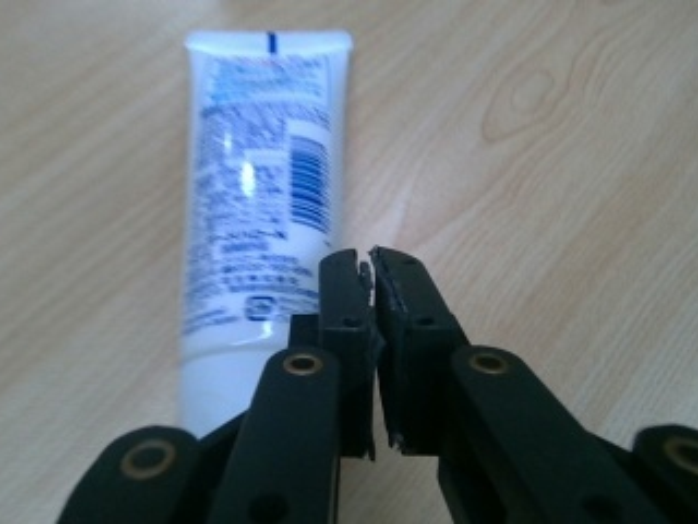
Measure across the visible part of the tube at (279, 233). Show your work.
Physical size ≈ 4.0 cm
Edges: (186, 231), (339, 235)
Size in pixels = √((339 - 186)² + (235 - 231)²) = 153 px
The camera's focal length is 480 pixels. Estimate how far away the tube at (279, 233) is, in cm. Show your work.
Distance from the camera = focal length · physical size / size in pixels = 480 · 4.0 / 153 = 12.5 cm
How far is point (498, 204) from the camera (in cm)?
16.1
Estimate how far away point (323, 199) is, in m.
0.127
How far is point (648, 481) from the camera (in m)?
0.055
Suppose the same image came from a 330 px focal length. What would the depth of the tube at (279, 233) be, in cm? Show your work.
Distance from the camera = focal length · physical size / size in pixels = 330 · 4.0 / 153 = 8.6 cm
